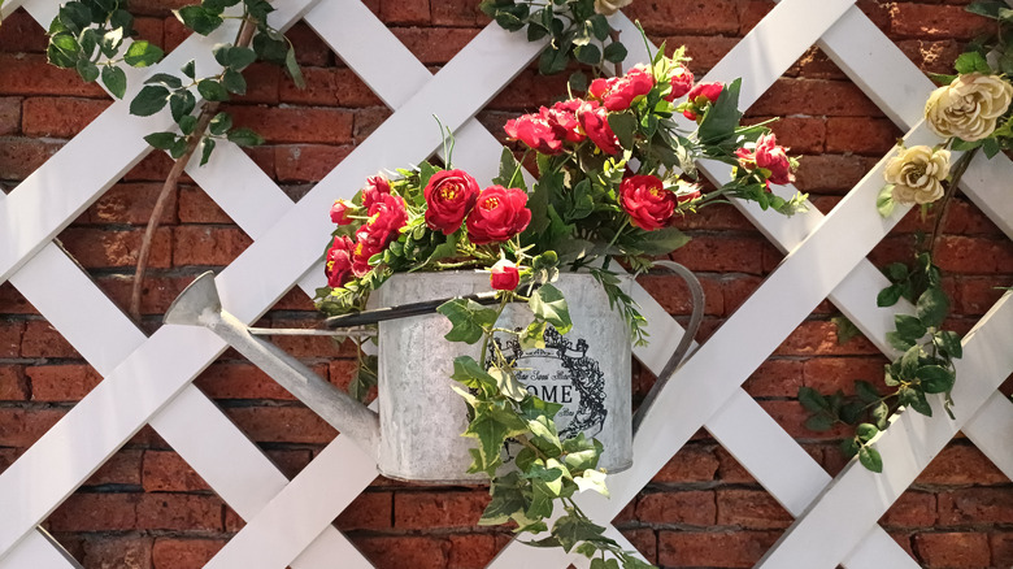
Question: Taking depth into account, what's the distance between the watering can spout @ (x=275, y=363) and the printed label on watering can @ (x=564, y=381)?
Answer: roughly 241 mm

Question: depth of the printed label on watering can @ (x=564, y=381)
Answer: roughly 1105 mm

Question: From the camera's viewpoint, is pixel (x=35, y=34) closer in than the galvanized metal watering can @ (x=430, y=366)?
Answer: no

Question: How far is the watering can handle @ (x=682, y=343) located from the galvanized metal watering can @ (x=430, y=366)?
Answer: roughly 257 mm

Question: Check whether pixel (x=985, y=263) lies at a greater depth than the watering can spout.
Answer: yes

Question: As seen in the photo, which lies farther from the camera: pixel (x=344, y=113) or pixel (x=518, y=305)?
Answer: pixel (x=344, y=113)

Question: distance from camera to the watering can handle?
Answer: roughly 1247 mm

